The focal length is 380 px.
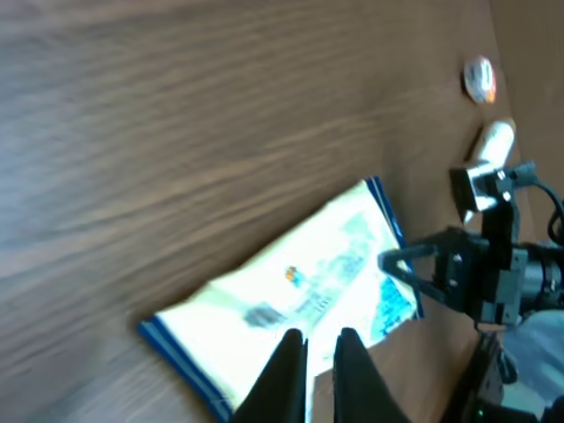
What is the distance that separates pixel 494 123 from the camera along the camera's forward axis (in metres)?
0.58

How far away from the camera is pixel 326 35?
0.35m

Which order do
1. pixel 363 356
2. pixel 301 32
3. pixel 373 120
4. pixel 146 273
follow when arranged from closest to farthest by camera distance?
pixel 363 356
pixel 146 273
pixel 301 32
pixel 373 120

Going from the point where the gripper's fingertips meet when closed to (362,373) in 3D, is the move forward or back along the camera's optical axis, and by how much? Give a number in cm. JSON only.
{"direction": "back", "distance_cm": 2.7}

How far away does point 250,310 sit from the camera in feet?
0.76

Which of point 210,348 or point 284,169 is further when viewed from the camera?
point 284,169

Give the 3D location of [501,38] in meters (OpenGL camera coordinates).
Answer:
(0.439, 0.348, -0.726)

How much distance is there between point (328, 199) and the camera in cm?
32.9

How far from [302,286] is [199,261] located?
70 millimetres

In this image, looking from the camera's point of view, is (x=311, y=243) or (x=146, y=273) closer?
(x=146, y=273)

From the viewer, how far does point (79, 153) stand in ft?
0.66

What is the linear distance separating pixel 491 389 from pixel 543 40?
0.64 m

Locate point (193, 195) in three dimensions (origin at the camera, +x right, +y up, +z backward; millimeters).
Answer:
(-54, 10, -242)

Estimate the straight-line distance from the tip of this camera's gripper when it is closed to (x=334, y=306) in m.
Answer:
0.18

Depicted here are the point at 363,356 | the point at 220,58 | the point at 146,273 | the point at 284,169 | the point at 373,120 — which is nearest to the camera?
the point at 363,356

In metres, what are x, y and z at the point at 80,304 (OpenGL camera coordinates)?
(-0.098, -0.046, -0.195)

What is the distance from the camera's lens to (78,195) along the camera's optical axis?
0.20 m

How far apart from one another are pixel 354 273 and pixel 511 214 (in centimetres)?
14.4

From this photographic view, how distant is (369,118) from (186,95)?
0.21 m

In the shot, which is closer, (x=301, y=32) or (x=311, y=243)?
(x=311, y=243)

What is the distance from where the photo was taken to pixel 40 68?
0.19 m

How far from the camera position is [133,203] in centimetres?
21.7

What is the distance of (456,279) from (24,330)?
28.8cm

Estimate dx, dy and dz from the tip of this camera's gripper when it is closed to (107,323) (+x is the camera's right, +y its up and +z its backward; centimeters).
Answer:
(-9.6, -2.3, -10.7)

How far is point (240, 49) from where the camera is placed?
0.28 metres

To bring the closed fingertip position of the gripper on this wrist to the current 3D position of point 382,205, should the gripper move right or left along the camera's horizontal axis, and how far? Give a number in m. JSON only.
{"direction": "right", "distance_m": 0.082}

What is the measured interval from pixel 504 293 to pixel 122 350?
267mm
